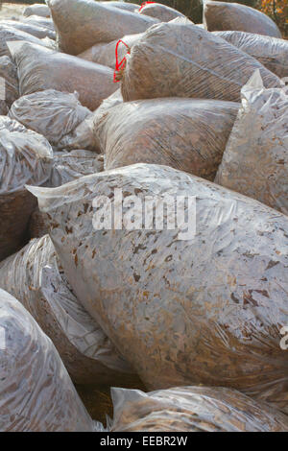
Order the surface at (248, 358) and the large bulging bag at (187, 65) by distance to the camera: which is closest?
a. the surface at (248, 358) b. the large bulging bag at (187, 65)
a

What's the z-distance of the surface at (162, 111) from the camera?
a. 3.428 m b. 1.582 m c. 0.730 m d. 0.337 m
a

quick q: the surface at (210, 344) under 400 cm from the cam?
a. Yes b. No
a

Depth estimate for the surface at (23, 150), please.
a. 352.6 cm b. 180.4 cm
a

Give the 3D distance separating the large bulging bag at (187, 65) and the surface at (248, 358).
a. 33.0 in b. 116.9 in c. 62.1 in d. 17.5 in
c

